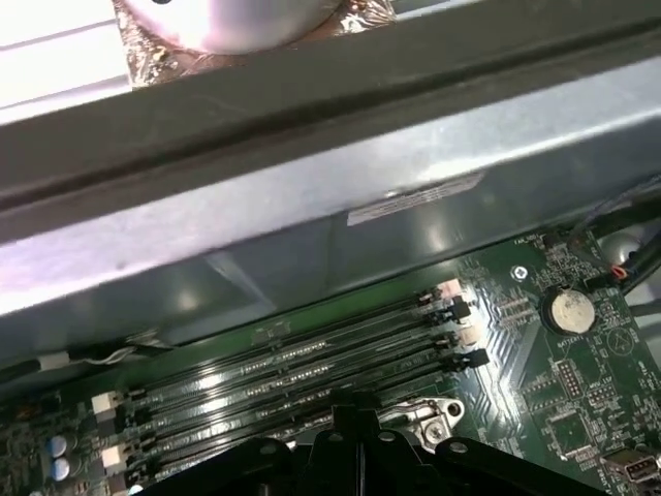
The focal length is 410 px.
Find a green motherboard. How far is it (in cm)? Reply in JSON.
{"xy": [559, 400], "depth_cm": 18.2}
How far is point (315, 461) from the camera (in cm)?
10.1
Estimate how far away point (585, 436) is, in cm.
17.9
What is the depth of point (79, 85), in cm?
23.7
